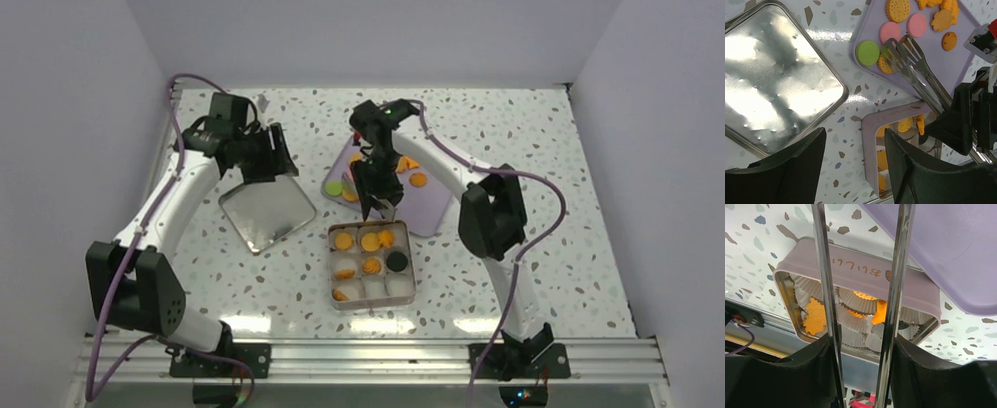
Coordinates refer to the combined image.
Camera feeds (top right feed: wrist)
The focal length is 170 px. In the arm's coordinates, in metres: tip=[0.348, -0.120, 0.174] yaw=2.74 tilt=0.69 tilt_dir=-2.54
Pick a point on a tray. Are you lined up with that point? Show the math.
Tray: pixel (874, 21)
Where the gripper would land, going straight down: (820, 94)
Gap right in the image ≈ 0.100 m
Gap up in the image ≈ 0.124 m
Image right, in the arm's axes = (cos(yaw), sin(yaw)) = (cos(2.74), sin(2.74)) = (-0.920, 0.391)
Image up, in the arm's axes = (-sin(yaw), cos(yaw)) = (-0.391, -0.920)
Move = gap right × image right + gap up × image up = 0.100 × (-0.920, 0.391) + 0.124 × (-0.391, -0.920) = (-0.140, -0.075) m
Target = tip + move = (0.348, -0.120) + (-0.140, -0.075) = (0.208, -0.195) m
Length of the move = √((-0.140)² + (-0.075)²) = 0.159 m
Lined up (within 0.02 m)? 0.159 ≥ 0.02, so no
